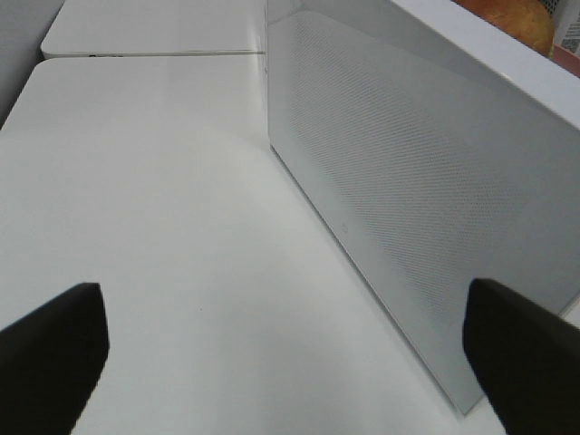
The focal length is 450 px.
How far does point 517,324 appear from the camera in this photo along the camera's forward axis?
0.098m

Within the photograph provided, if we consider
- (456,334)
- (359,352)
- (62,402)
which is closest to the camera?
(62,402)

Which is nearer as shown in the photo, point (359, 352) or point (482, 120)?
point (482, 120)

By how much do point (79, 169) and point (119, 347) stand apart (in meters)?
0.227

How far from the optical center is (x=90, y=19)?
0.729 metres

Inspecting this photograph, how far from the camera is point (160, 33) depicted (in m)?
0.704

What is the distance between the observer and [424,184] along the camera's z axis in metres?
0.276

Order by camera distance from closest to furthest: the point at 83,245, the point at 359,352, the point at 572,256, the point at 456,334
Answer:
the point at 572,256 → the point at 456,334 → the point at 359,352 → the point at 83,245

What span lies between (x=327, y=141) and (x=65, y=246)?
0.882ft

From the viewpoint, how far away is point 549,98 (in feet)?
0.613

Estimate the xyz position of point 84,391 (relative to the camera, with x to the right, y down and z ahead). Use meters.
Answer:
(-0.049, 0.046, 0.108)

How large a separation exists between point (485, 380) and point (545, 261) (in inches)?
4.88

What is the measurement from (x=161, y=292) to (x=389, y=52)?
0.276 m

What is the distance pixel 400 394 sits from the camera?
13.41 inches

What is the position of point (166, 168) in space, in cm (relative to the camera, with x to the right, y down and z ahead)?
(-13.7, -3.3, 50.4)

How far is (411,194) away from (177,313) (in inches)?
8.79

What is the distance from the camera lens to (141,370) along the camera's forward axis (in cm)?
35.2

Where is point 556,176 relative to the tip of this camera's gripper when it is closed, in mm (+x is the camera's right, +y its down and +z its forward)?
(113, -41, 70)

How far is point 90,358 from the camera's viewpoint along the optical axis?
0.362 feet

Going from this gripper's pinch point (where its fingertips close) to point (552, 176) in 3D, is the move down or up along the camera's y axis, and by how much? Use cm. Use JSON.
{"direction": "up", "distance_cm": 4.1}

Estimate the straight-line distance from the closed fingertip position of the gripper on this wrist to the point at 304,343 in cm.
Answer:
26.1

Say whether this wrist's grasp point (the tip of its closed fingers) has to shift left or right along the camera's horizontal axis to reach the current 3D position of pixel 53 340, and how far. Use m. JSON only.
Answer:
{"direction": "left", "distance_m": 0.049}

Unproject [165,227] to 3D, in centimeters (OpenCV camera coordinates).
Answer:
(-12.3, 2.9, 44.8)

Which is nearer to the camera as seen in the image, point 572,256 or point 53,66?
point 572,256

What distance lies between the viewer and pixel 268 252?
42.7cm

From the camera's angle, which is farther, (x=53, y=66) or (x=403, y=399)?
(x=53, y=66)

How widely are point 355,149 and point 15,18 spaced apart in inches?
21.64
